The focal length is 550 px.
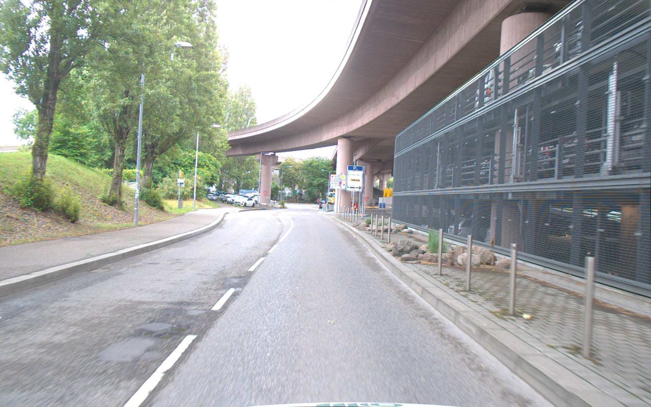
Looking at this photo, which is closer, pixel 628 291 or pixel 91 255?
pixel 628 291

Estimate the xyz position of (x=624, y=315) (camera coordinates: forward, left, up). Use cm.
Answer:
(772, -414, -155)

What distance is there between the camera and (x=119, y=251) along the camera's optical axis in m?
14.0

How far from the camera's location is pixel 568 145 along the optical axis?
42.3 feet

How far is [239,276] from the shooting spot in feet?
36.8

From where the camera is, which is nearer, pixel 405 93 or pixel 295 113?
pixel 405 93

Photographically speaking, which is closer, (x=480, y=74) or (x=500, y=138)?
(x=500, y=138)

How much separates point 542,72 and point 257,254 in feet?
32.2

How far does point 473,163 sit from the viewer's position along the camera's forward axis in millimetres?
20013

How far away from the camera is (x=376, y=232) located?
24174mm

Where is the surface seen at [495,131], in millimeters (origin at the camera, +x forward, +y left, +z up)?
(17651, -5315, 2129)

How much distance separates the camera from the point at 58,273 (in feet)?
32.8

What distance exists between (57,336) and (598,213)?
984cm

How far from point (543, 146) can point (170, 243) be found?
11777mm

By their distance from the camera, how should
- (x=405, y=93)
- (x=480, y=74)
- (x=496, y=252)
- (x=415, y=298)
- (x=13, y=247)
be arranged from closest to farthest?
(x=415, y=298)
(x=13, y=247)
(x=496, y=252)
(x=480, y=74)
(x=405, y=93)

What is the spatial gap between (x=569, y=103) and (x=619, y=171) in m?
2.68

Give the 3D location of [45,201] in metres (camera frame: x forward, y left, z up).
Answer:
(19.91, 10.37, -0.05)

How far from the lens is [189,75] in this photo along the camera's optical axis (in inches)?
1158

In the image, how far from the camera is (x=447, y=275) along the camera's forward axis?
36.3 ft

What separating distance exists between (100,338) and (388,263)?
8.89 m

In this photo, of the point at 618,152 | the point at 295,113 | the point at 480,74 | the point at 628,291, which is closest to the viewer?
the point at 628,291

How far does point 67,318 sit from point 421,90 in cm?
3120

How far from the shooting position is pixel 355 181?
46810mm
